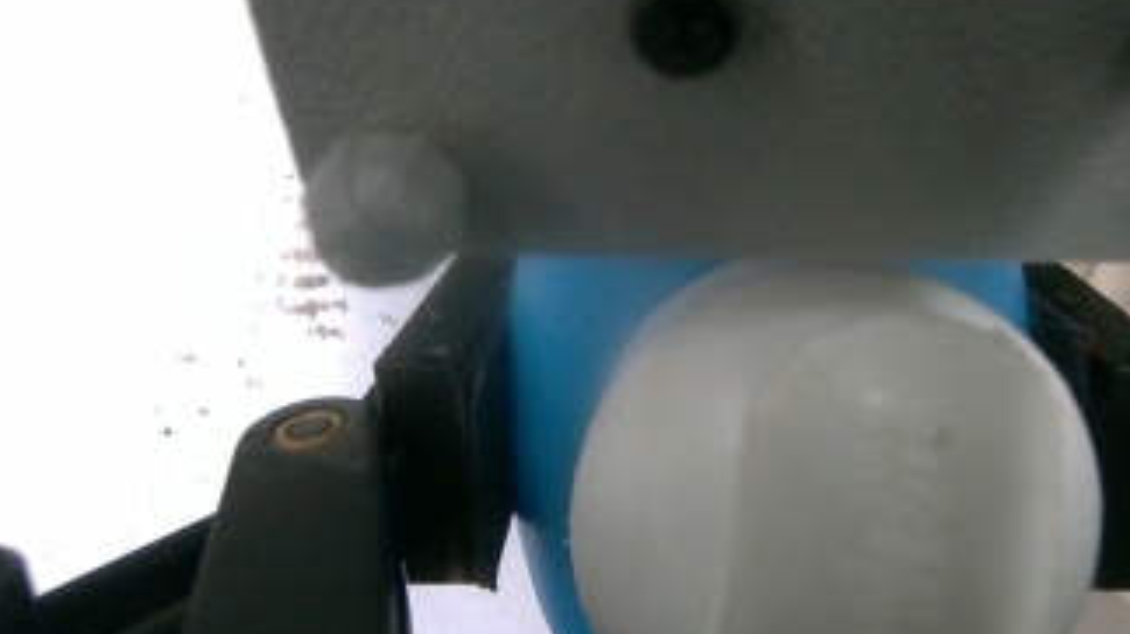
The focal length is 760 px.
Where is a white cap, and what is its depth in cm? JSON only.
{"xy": [830, 467], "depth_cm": 5.4}
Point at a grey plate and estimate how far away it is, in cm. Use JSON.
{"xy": [771, 5], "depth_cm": 4.4}
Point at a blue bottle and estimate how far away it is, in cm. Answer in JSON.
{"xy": [551, 373], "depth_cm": 7.9}
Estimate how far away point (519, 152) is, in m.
0.049
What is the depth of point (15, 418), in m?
0.324
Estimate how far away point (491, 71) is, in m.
0.047
